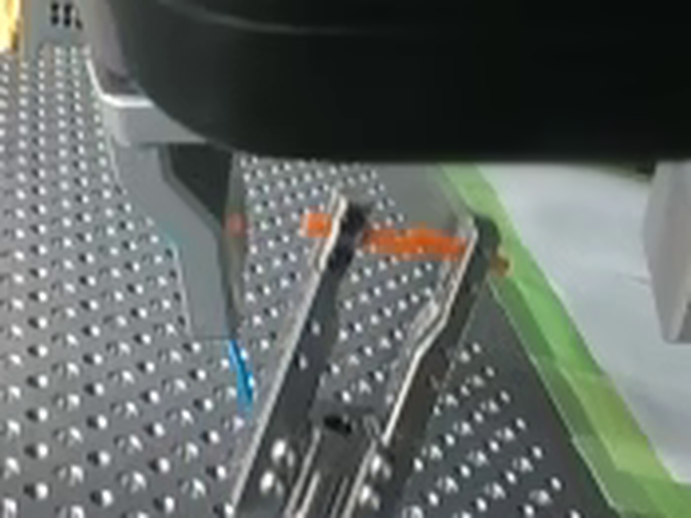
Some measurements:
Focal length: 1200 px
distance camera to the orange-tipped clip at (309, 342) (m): 0.207
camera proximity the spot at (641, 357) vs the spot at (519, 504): spot at (519, 504)
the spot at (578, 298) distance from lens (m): 0.662
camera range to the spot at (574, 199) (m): 0.823
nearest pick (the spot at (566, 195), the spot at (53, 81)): spot at (53, 81)
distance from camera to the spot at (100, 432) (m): 0.407
